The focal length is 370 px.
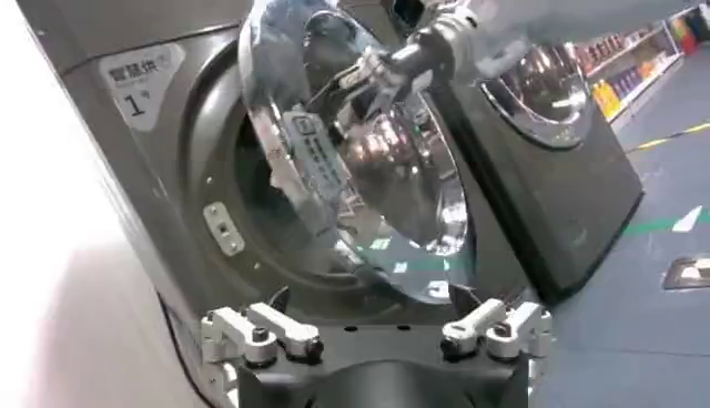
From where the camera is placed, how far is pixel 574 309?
0.840 m

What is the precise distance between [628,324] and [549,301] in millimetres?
210

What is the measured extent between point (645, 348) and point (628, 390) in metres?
0.102

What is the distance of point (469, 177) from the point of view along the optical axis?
0.852 meters

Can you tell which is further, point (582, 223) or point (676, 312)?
point (582, 223)

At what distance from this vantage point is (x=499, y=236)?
0.861 metres

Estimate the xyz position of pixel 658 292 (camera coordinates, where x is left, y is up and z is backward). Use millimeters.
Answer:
(-621, -178, -738)

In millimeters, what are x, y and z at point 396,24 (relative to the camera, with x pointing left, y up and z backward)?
(-106, 432, -878)

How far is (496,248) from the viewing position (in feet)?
2.761

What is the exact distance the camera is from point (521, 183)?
87.8cm

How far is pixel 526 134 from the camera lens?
0.920 meters

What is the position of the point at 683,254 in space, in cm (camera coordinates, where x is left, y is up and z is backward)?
(-73.3, -11.1, -80.4)

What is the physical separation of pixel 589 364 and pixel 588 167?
55.9 cm

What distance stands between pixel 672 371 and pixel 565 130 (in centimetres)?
62.8

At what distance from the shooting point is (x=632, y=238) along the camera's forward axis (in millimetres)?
975

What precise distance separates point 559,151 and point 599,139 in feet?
0.666

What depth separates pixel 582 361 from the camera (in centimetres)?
67.9

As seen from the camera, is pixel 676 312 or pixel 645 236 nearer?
pixel 676 312

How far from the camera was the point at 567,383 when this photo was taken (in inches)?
25.78

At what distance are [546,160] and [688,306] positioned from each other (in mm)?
418
